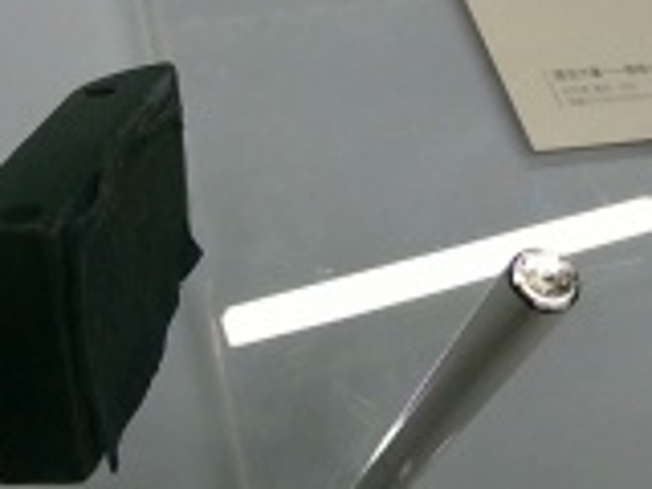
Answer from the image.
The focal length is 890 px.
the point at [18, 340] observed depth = 75 millimeters.
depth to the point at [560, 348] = 149 millimeters.
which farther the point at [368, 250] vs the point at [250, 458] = The point at [368, 250].
